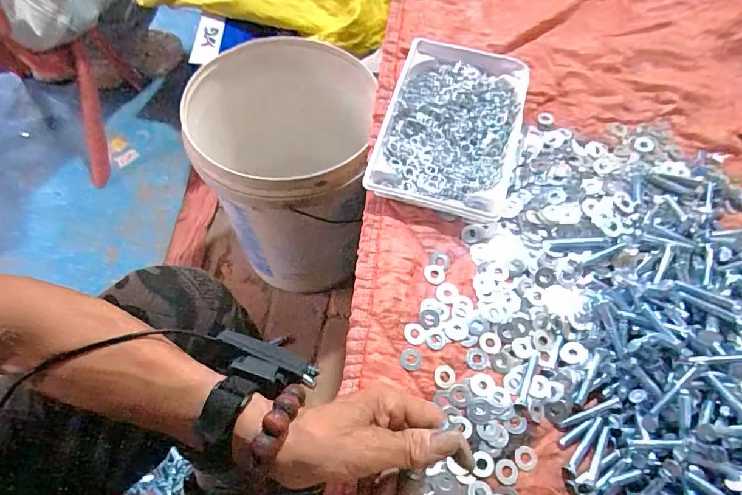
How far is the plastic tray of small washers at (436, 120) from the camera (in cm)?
53.3
